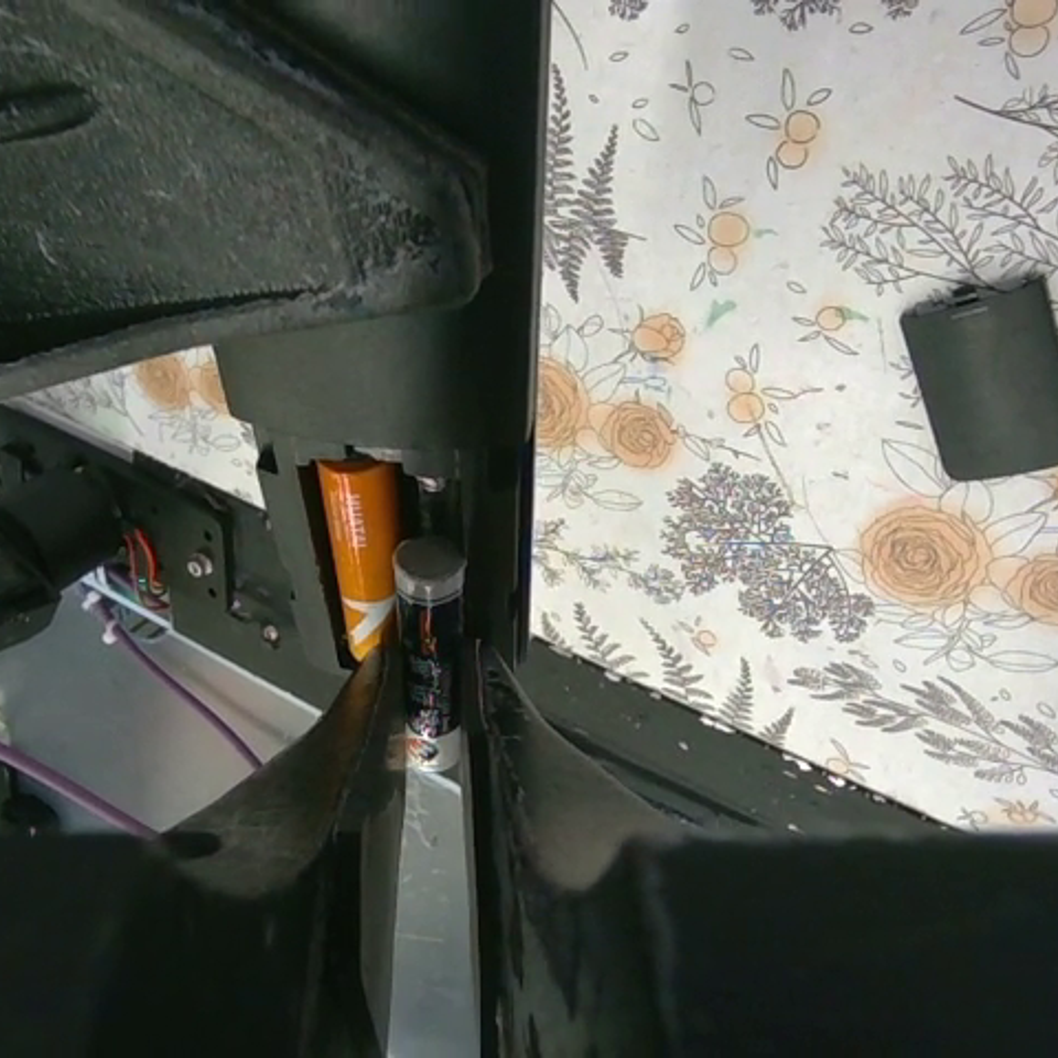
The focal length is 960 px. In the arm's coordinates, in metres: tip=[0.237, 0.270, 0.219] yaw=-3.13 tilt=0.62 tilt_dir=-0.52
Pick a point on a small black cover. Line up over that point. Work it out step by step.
Small black cover: pixel (984, 340)
Spot straight below the gripper: (793, 283)
Gap right in the picture ≈ 0.057 m
Gap up in the picture ≈ -0.006 m
Picture right, in the arm's axes = (cos(yaw), sin(yaw)) = (cos(-3.13), sin(-3.13)) = (-1.000, -0.012)
Picture up, in the arm's axes = (-sin(yaw), cos(yaw)) = (0.012, -1.000)
Move = gap right * picture right + gap up * picture up = 0.057 * (-1.000, -0.012) + (-0.006) * (0.012, -1.000) = (-0.057, 0.005) m
Target = tip + move = (0.237, 0.270) + (-0.057, 0.005) = (0.180, 0.275) m
Length of the move = sqrt((-0.057)^2 + 0.005^2) = 0.057 m
Lined up before the move (within 0.02 m)? 0.057 >= 0.02, so no
